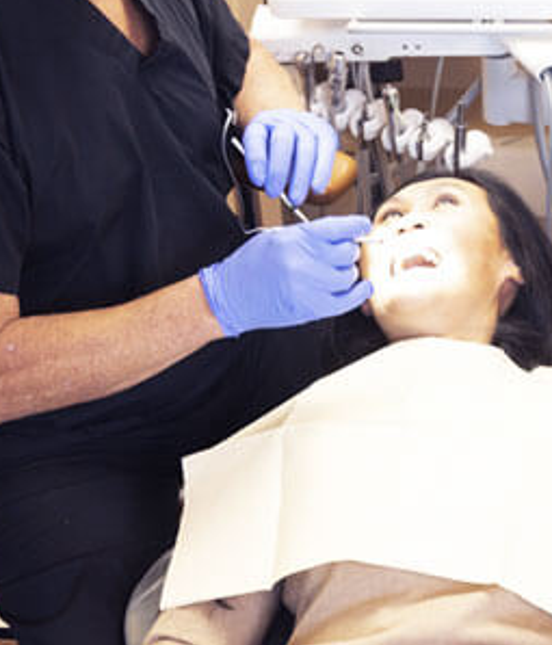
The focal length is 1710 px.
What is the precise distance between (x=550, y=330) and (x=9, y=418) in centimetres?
49

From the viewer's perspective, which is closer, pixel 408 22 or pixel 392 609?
pixel 392 609

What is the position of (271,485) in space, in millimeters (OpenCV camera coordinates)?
(-4, 132, 1383)

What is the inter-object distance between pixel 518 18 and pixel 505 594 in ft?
2.09

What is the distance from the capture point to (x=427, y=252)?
4.91ft

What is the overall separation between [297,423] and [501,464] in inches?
7.0

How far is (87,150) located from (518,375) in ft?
1.35

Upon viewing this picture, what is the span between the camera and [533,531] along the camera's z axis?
51.6 inches

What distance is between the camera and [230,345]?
164 cm

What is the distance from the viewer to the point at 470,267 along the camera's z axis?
1498mm

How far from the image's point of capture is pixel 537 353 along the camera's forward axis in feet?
5.03

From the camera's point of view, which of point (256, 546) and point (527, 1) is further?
point (527, 1)

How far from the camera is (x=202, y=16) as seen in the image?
66.0 inches

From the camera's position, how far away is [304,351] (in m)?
1.75

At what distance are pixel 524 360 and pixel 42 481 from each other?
0.44 metres

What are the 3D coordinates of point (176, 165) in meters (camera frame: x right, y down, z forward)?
(-0.09, -0.14, 1.54)

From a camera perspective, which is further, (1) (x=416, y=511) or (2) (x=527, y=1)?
(2) (x=527, y=1)

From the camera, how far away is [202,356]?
1.61 metres

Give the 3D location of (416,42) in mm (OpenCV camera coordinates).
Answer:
(142, -282, 1719)

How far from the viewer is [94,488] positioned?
1.53 metres

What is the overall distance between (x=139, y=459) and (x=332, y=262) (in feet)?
0.98
